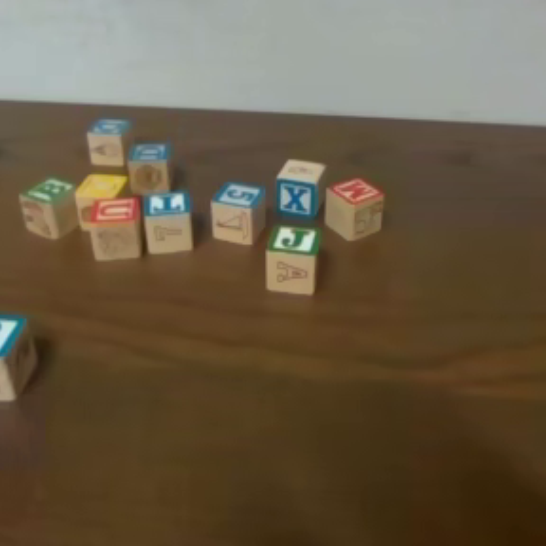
Operator: Is the cube at (353, 196) narrow enough to be grasped by fingers that can open only to 2 centimetres? Return a boolean.
Robot: False
Operator: where is the cube at (353, 196) relative to the green block at (298, 241) in camera left/right, up/down, forward/back terms?
Robot: Right by 3.9 centimetres, up by 2.8 centimetres, forward by 4.8 centimetres.
